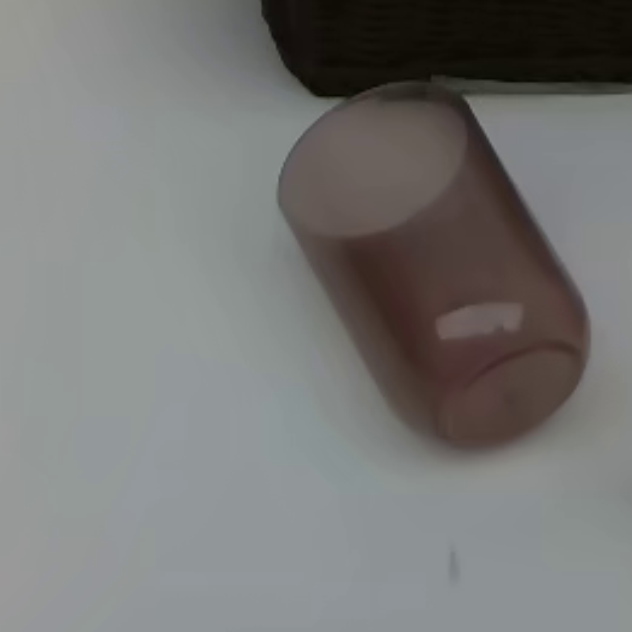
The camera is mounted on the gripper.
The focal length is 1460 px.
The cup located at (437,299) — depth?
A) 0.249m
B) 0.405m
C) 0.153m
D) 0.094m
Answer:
B
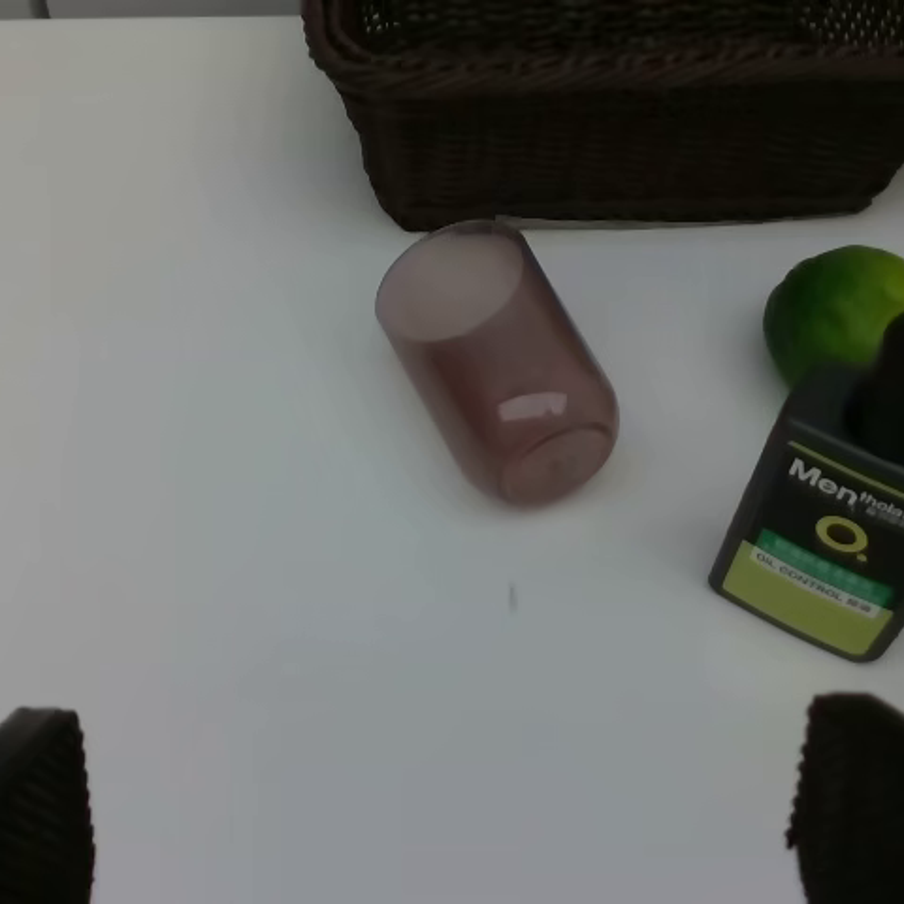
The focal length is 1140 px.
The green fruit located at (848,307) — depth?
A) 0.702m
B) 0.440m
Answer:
B
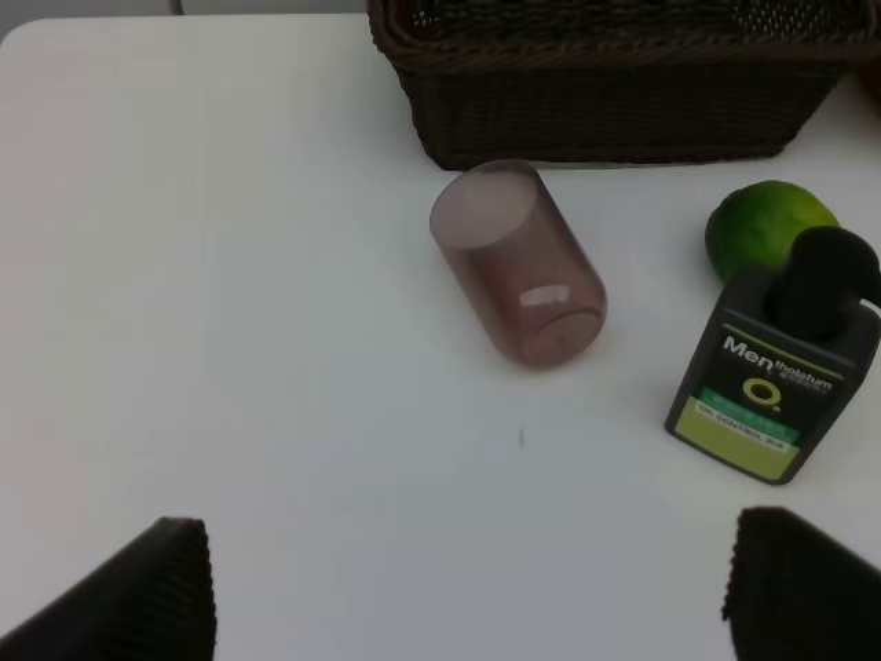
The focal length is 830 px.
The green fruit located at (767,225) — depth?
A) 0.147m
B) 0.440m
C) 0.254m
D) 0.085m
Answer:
B
